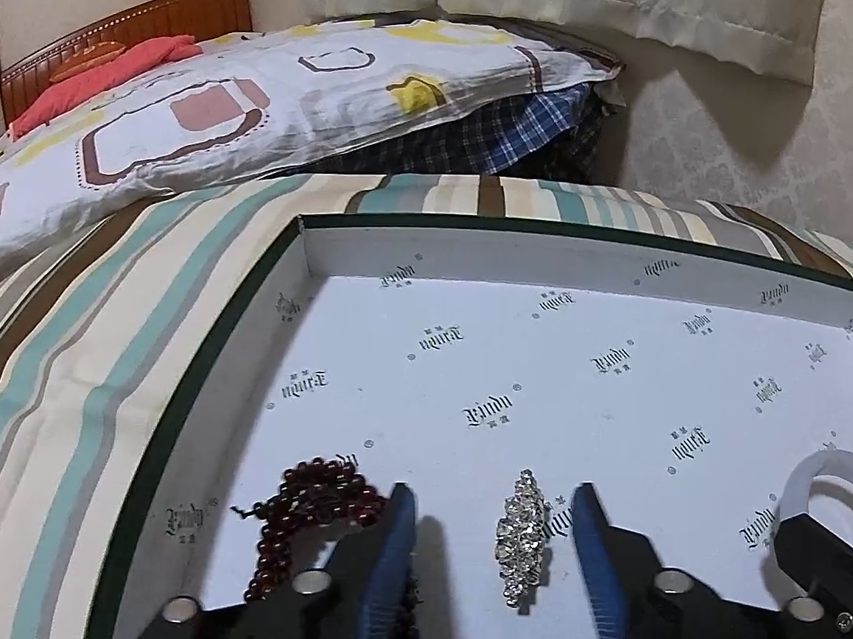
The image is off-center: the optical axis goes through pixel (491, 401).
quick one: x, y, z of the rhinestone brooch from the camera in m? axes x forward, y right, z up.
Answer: (0.127, 0.008, -0.047)
